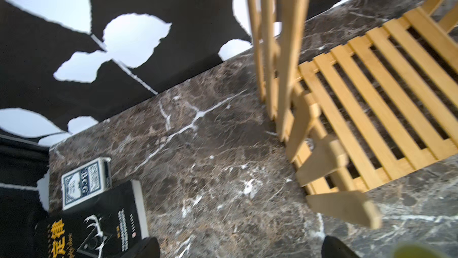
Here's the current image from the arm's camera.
Operator: Which way should the black paperback book at (85, 237) slide to get closer to the centre of the photo, right or left?
Robot: right
Operator: Within the frame, could more equal-width items be lined up side by side to the left of the black paperback book at (85, 237) than to its right?
Robot: no
